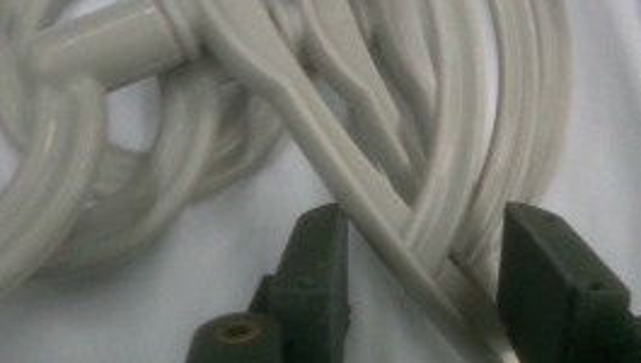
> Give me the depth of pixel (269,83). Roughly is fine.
It's about 4 inches away.
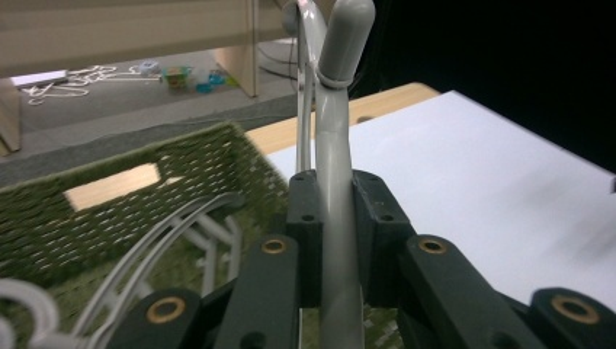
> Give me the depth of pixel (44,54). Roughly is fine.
It's about 50 inches away.
